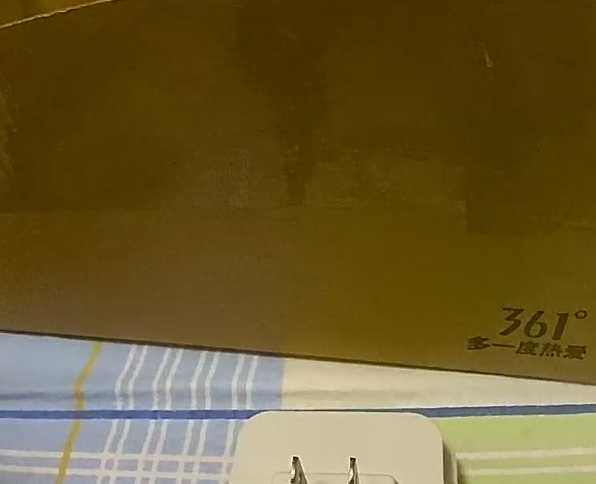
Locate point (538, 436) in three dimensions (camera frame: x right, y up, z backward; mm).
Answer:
(74, -57, -164)

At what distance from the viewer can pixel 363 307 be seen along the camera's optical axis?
0.17 m

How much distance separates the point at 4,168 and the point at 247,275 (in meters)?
0.08

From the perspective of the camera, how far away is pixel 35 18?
120 mm

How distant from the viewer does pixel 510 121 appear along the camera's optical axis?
117 millimetres

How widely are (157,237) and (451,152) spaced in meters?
0.09

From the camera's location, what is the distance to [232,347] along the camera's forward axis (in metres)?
0.20

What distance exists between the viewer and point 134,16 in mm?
117

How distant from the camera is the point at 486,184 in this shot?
0.13m

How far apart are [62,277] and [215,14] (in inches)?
4.46

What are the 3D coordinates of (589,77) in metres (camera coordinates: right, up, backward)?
(0.055, 0.035, -0.105)

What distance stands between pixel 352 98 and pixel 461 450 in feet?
0.35

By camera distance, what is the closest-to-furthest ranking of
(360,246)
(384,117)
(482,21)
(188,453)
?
(482,21)
(384,117)
(360,246)
(188,453)

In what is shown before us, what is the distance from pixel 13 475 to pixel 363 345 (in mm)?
129

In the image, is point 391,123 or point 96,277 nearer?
point 391,123

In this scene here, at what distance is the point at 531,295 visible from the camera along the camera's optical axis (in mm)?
151

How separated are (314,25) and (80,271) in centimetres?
11.6

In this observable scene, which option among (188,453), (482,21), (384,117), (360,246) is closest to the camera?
(482,21)

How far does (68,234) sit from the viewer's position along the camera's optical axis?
17.3 centimetres

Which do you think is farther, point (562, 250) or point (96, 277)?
point (96, 277)

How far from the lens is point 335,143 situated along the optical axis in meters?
0.13

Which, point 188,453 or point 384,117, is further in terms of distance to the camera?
point 188,453

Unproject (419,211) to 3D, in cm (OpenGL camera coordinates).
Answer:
(2.8, 0.8, -14.0)
